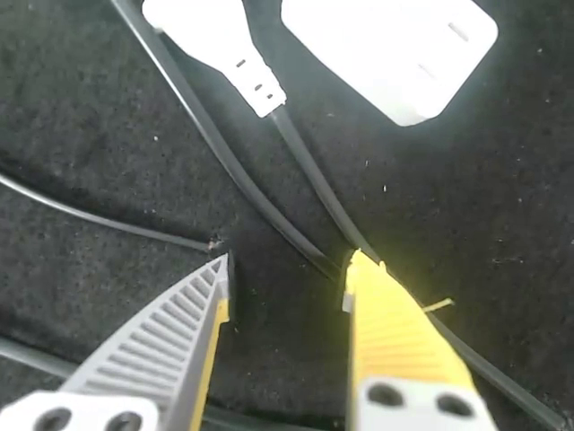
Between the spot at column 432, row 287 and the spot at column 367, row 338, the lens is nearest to the spot at column 367, row 338.
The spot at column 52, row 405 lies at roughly 2.7 in from the camera.
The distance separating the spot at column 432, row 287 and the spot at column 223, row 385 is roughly 2.8 in.
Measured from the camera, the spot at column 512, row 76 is 4.8 in away.
